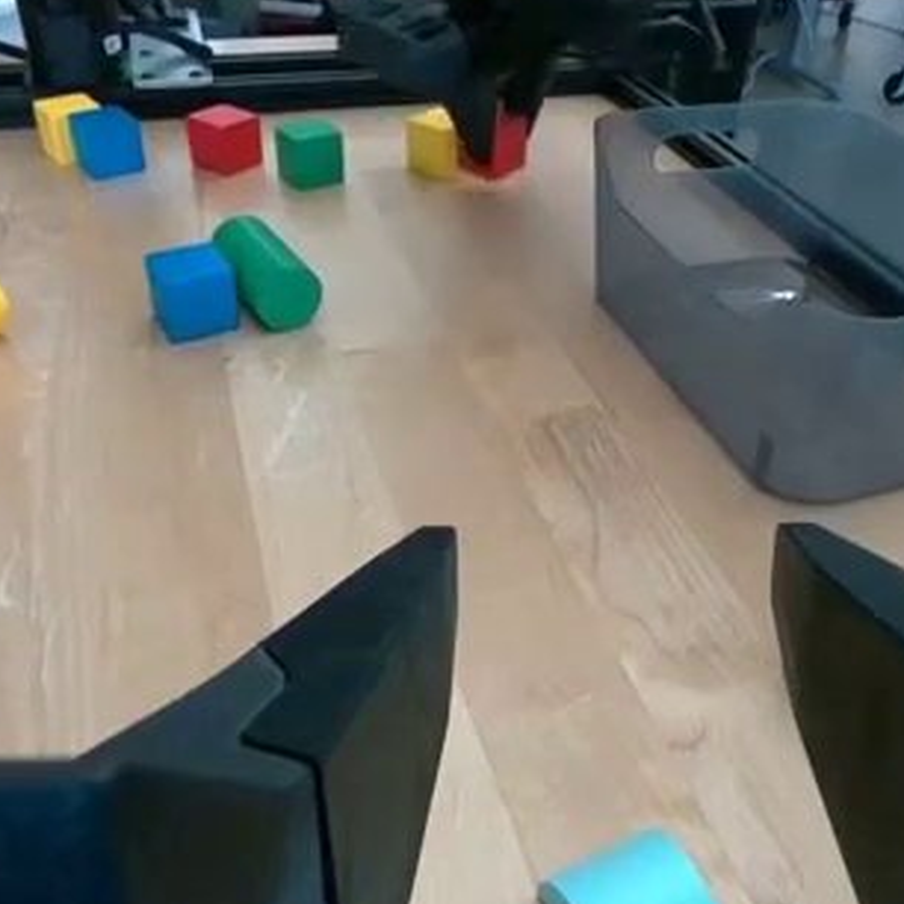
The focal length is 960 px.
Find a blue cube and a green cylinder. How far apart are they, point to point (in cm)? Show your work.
Blue cube: pixel (187, 273), depth ~ 39.9 cm
Green cylinder: pixel (279, 288), depth ~ 40.8 cm
Difference across the image ~ 3.6 cm
Depth difference = 40.8 - 39.9 = 0.9 cm
Straight-line distance = sqrt(difference across the image**2 + depth difference**2) = sqrt(3.6**2 + 0.9**2) = 3.7 cm
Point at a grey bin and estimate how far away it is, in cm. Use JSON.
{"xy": [778, 264], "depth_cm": 49.6}
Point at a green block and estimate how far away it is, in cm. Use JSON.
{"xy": [305, 140], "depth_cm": 53.6}
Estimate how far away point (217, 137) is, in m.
0.549
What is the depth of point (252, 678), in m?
0.069
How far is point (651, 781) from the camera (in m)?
0.250
